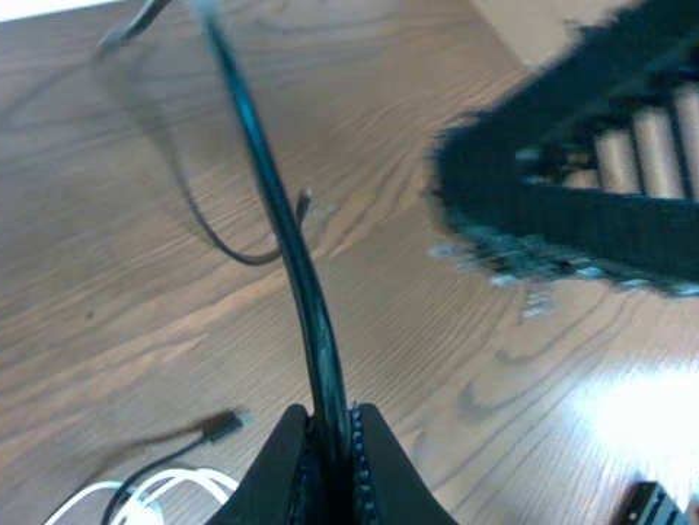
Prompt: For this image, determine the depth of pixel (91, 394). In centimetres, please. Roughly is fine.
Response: around 34 centimetres

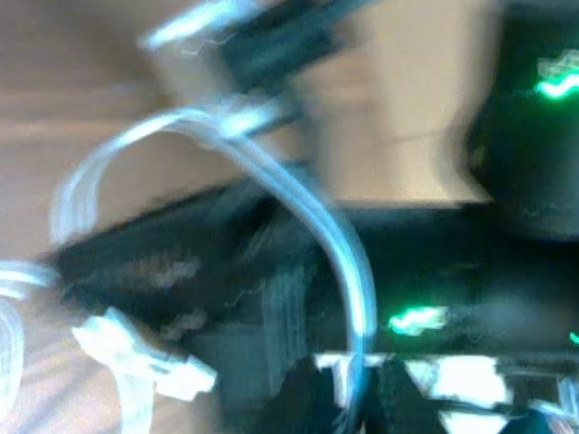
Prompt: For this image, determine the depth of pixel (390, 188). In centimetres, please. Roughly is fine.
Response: around 83 centimetres

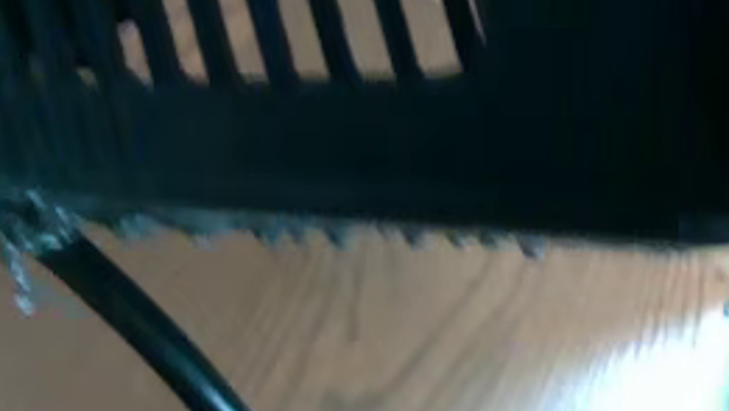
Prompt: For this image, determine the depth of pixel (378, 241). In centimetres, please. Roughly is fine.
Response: around 61 centimetres

